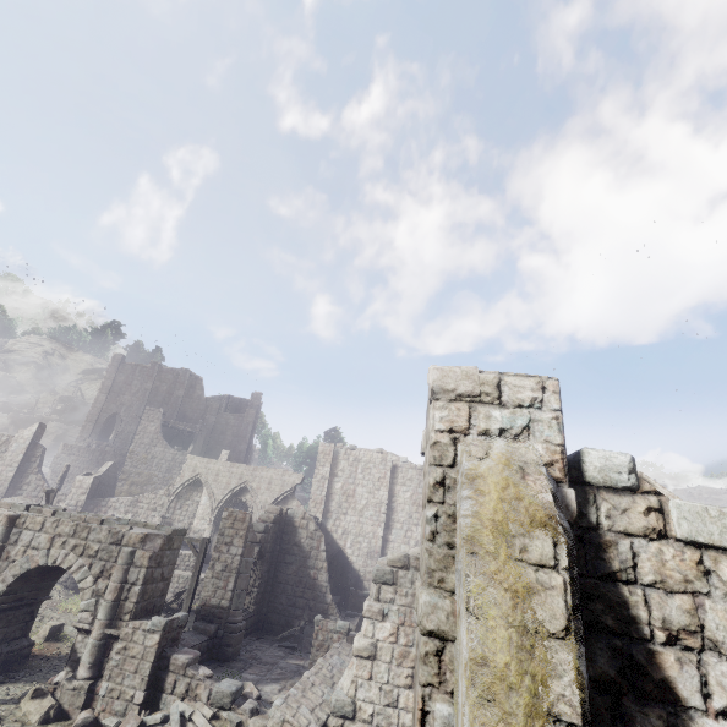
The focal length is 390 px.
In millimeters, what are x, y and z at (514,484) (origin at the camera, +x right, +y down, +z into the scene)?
(1200, 973, 3124)

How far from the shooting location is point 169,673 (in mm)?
11400

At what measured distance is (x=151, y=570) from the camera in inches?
508

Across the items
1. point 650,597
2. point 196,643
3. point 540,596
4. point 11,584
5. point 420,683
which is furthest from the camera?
point 196,643

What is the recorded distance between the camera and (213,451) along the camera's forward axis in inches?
2069

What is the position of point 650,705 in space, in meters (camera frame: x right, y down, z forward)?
(2.31, 2.77, 3.17)

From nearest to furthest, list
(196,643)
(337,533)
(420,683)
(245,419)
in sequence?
1. (420,683)
2. (196,643)
3. (337,533)
4. (245,419)

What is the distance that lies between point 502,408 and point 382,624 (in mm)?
10126

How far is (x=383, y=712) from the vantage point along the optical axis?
34.3 feet

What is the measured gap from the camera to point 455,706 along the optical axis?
3.06m

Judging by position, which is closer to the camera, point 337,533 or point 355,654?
point 355,654

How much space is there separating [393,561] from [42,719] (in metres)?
10.3

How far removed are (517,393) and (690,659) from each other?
2.55m

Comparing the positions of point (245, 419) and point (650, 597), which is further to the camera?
point (245, 419)

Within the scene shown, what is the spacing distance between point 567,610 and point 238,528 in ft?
55.5

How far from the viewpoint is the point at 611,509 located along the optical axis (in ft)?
12.5

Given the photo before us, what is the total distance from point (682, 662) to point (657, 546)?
2.87 ft

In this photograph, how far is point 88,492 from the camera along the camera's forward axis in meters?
30.7

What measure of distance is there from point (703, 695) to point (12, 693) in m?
17.3

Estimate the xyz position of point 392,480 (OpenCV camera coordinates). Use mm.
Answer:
(2354, 9759, 32174)

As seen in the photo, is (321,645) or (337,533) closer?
(321,645)

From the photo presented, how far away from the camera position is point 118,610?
40.1 feet

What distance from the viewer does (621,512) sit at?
12.4ft
